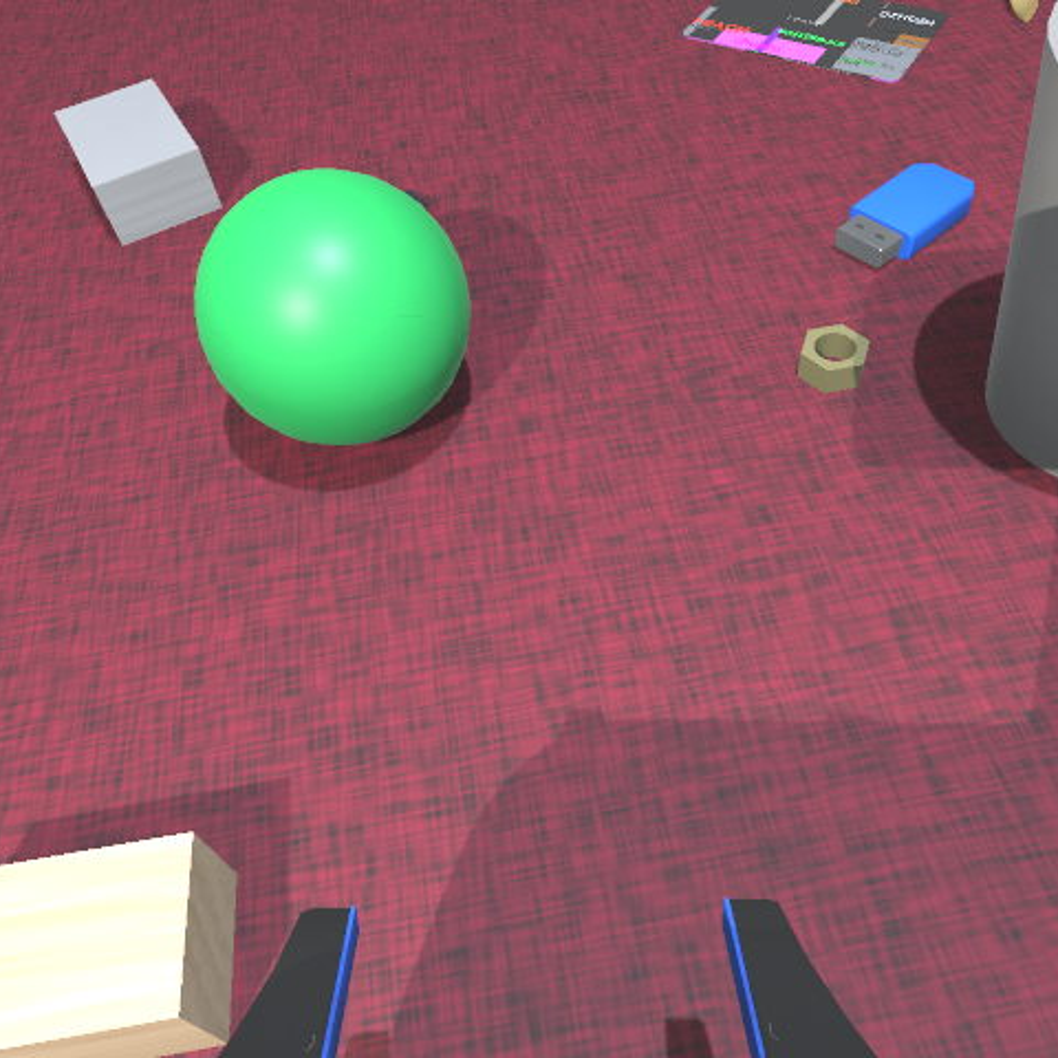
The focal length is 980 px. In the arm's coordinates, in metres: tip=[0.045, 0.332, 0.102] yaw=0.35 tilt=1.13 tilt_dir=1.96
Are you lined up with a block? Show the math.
Block: at (60, 957)
Where the gripper would land if lowered straight down: (574, 1020)
Gap right in the picture: about -0.084 m
Gap up in the picture: about 0.009 m
Picture right, in the arm's axes = (cos(yaw), sin(yaw)) = (cos(0.35), sin(0.35)) = (0.939, 0.343)
Picture up, in the arm's axes = (-sin(yaw), cos(yaw)) = (-0.343, 0.939)
Move = gap right * picture right + gap up * picture up = -0.084 * (0.939, 0.343) + 0.009 * (-0.343, 0.939) = (-0.082, -0.020) m
Goal = tip + move = (0.045, 0.332) + (-0.082, -0.020) = (-0.037, 0.312) m
Distance to move = sqrt((-0.082)^2 + (-0.020)^2) = 0.084 m
Lined up (within 0.02 m)? 0.084 >= 0.02, so no
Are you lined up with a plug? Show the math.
Plug: at (904, 214)
Where the gripper would land if lowered straight down: (574, 1020)
Gap right in the picture: about 0.106 m
Gap up in the picture: about 0.208 m
Picture right, in the arm's axes = (cos(yaw), sin(yaw)) = (cos(0.35), sin(0.35)) = (0.939, 0.343)
Picture up, in the arm's axes = (-sin(yaw), cos(yaw)) = (-0.343, 0.939)
Move = gap right * picture right + gap up * picture up = 0.106 * (0.939, 0.343) + 0.208 * (-0.343, 0.939) = (0.028, 0.232) m
Goal = tip + move = (0.045, 0.332) + (0.028, 0.232) = (0.073, 0.564) m
Distance to move = sqrt(0.028^2 + 0.232^2) = 0.234 m
Lined up (within 0.02 m)? 0.234 >= 0.02, so no
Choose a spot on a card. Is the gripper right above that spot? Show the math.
Card: at (823, 31)
Where the gripper would land if lowered straight down: (574, 1020)
Gap right in the picture: about 0.108 m
Gap up in the picture: about 0.335 m
Picture right, in the arm's axes = (cos(yaw), sin(yaw)) = (cos(0.35), sin(0.35)) = (0.939, 0.343)
Picture up, in the arm's axes = (-sin(yaw), cos(yaw)) = (-0.343, 0.939)
Move = gap right * picture right + gap up * picture up = 0.108 * (0.939, 0.343) + 0.335 * (-0.343, 0.939) = (-0.013, 0.352) m
Goal = tip + move = (0.045, 0.332) + (-0.013, 0.352) = (0.032, 0.684) m
Distance to move = sqrt((-0.013)^2 + 0.352^2) = 0.352 m
Lined up (within 0.02 m)? 0.352 >= 0.02, so no
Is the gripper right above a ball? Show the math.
Ball: at (331, 307)
Where the gripper would land if lowered straight down: (574, 1020)
Gap right in the picture: about -0.043 m
Gap up in the picture: about 0.132 m
Picture right, in the arm's axes = (cos(yaw), sin(yaw)) = (cos(0.35), sin(0.35)) = (0.939, 0.343)
Picture up, in the arm's axes = (-sin(yaw), cos(yaw)) = (-0.343, 0.939)
Move = gap right * picture right + gap up * picture up = -0.043 * (0.939, 0.343) + 0.132 * (-0.343, 0.939) = (-0.086, 0.109) m
Goal = tip + move = (0.045, 0.332) + (-0.086, 0.109) = (-0.041, 0.441) m
Distance to move = sqrt((-0.086)^2 + 0.109^2) = 0.139 m
Lined up (within 0.02 m)? 0.139 >= 0.02, so no
